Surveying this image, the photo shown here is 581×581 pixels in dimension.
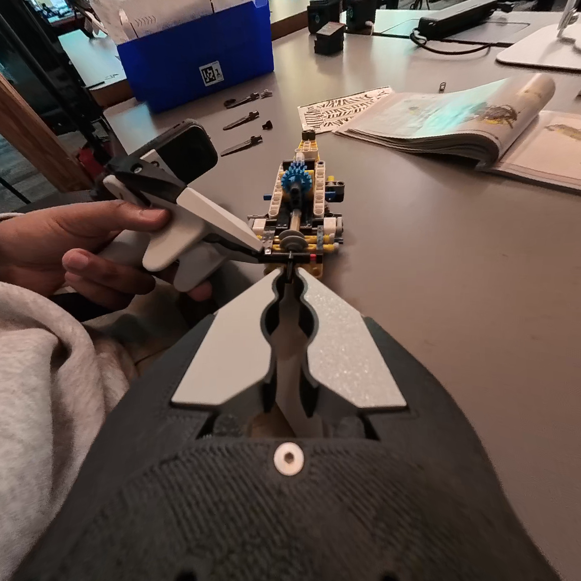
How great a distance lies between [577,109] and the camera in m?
0.266

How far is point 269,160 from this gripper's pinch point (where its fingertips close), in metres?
0.228

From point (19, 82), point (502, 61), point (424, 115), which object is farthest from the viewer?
point (19, 82)

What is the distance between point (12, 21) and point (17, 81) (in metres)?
0.321

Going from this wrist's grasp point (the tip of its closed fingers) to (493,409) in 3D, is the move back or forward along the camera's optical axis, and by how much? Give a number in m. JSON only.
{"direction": "back", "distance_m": 0.022}

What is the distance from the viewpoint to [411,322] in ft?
0.542

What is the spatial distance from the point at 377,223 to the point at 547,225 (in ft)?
0.412

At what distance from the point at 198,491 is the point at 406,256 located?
198 millimetres

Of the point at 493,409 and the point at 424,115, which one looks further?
the point at 424,115

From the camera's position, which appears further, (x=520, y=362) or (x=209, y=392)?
(x=520, y=362)

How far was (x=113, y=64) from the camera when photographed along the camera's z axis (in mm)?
703

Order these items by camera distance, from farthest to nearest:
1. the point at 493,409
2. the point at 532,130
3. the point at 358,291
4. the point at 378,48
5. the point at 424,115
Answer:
the point at 378,48, the point at 424,115, the point at 532,130, the point at 358,291, the point at 493,409

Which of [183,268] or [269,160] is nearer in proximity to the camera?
[183,268]

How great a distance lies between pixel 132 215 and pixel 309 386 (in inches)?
6.23

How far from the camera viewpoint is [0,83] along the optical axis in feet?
3.801

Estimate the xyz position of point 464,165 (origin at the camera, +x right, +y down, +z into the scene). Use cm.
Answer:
(17.6, -12.7, 24.7)

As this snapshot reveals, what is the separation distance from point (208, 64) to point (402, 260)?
54.0cm

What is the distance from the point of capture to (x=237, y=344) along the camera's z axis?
0.082m

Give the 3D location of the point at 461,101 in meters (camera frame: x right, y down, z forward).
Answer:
(0.196, -0.217, 0.280)

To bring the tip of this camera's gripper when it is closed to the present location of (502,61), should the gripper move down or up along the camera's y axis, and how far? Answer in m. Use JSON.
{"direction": "up", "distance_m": 0.320}

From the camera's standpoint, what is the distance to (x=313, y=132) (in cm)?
22.0

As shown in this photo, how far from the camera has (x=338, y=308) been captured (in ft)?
0.324

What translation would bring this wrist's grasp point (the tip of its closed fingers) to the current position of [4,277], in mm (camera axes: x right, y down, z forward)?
(-194, 5, 13)

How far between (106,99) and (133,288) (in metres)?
0.673

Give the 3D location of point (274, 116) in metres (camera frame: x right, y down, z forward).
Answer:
(-0.026, -0.280, 0.392)

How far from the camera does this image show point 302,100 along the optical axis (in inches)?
16.05

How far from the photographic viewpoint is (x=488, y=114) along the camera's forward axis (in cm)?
23.5
